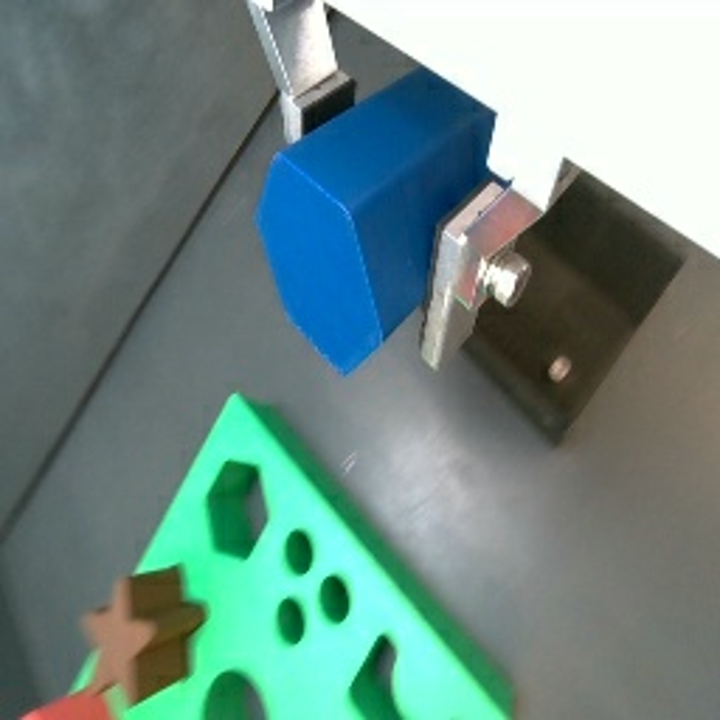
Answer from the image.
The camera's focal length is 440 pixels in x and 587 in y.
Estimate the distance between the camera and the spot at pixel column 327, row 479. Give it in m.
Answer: About 0.322 m
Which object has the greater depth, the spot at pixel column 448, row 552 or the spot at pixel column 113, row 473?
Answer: The spot at pixel column 113, row 473
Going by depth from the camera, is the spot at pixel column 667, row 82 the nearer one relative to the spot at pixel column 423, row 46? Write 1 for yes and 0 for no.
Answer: 1
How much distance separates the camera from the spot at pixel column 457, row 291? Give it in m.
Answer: About 0.112 m
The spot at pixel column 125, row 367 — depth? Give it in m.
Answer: About 0.421 m
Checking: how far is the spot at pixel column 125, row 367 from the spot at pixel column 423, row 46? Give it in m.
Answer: About 0.411 m
